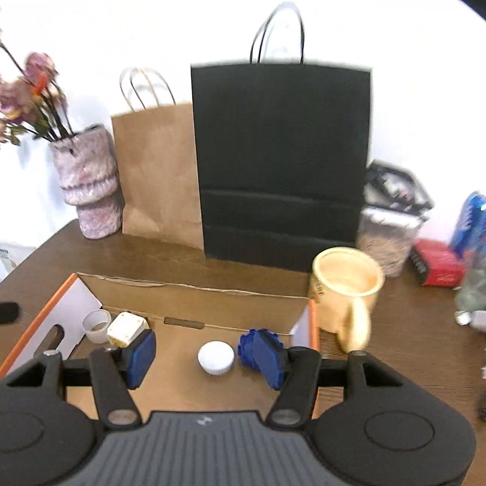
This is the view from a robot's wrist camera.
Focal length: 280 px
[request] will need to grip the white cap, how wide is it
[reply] 4.4 centimetres
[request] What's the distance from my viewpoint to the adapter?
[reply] 34.3 centimetres
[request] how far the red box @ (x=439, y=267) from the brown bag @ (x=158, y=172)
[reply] 53.7 centimetres
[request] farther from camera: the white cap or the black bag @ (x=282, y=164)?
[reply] The black bag
